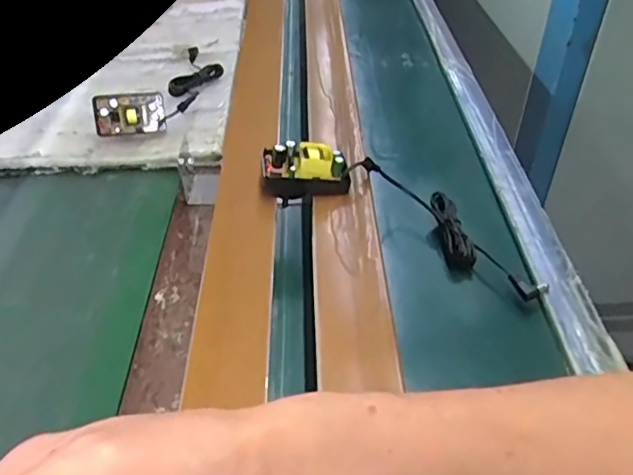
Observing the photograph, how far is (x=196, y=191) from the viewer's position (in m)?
0.55

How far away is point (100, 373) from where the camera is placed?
39.4cm

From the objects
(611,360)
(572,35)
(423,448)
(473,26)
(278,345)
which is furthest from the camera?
(473,26)

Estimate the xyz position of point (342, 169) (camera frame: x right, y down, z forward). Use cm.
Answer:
(2.1, -5.6, 46.8)

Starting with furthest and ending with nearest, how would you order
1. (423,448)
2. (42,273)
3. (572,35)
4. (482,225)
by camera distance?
(572,35) → (482,225) → (42,273) → (423,448)

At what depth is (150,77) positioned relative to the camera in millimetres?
735

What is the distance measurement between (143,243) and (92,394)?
0.16 meters

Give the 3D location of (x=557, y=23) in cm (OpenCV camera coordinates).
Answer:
(32.5, -28.8, 76.9)

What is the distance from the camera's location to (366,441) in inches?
8.96

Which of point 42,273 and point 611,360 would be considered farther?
point 42,273

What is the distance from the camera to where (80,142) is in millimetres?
604

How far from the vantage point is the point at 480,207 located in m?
0.56

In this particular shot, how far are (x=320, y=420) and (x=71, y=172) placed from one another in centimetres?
47.3

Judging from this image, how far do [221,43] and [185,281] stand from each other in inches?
17.57

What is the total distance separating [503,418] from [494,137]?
417 mm

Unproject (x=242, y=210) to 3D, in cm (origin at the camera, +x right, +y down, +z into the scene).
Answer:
(-6.0, -2.2, 45.8)

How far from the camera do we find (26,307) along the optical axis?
441 millimetres

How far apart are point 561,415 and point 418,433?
71 millimetres

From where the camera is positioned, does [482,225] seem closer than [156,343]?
No

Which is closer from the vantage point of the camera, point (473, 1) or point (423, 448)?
point (423, 448)

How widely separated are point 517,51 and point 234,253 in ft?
2.23

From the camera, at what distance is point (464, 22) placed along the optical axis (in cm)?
111.1

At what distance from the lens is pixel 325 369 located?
0.34m
